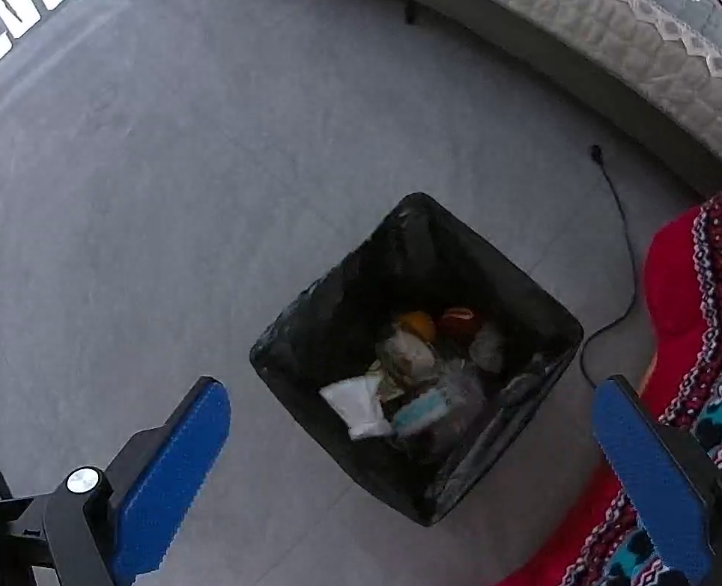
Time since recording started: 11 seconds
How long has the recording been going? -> 11 seconds
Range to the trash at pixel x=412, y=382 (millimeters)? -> 719
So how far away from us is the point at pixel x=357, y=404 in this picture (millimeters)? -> 704
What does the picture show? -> A view from above of a black bin holding some rubbish on a grey floor, with blue-padded gripper fingers, a dark cable and a red patterned fabric nearby.
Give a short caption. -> A gripper hovers above an open bin with some rubbish inside.
